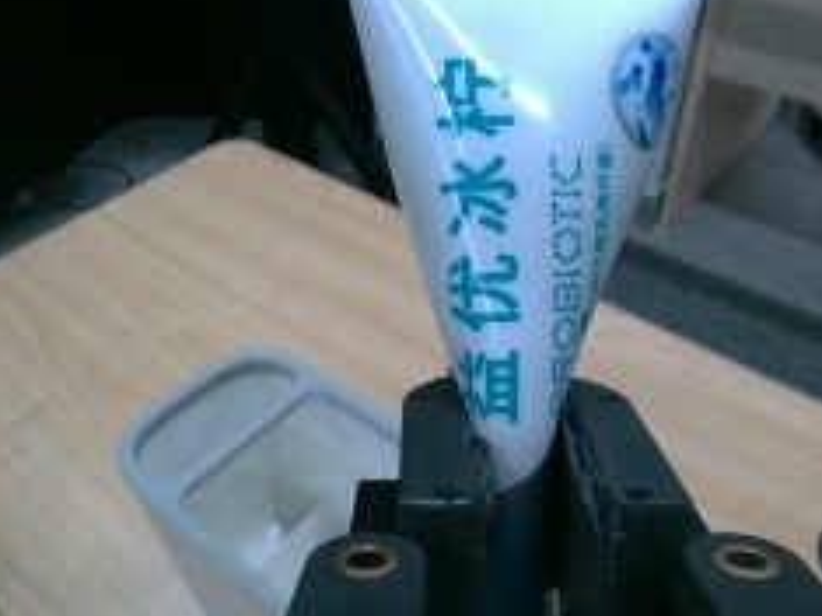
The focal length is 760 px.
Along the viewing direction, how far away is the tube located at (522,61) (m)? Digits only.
0.071
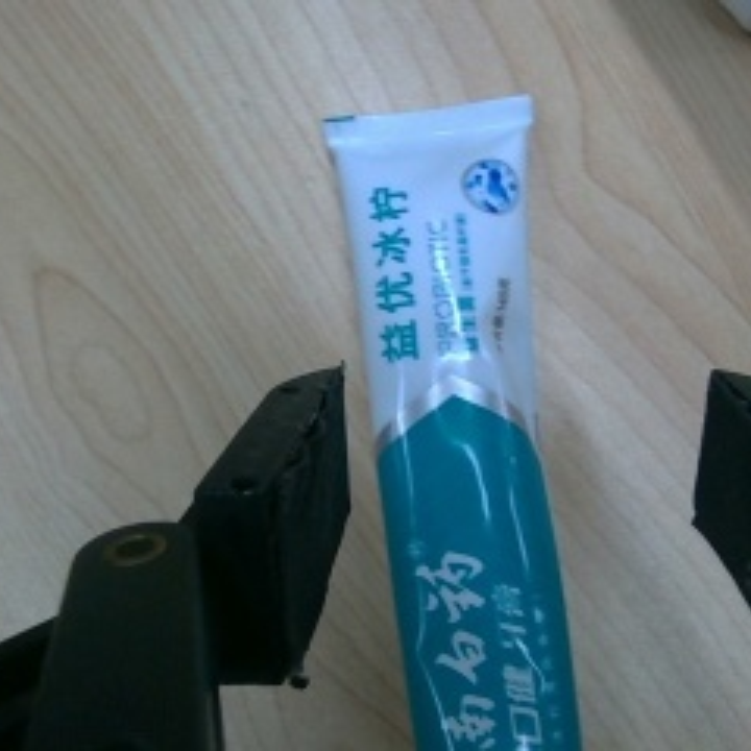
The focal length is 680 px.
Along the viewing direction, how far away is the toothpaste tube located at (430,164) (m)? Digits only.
0.144
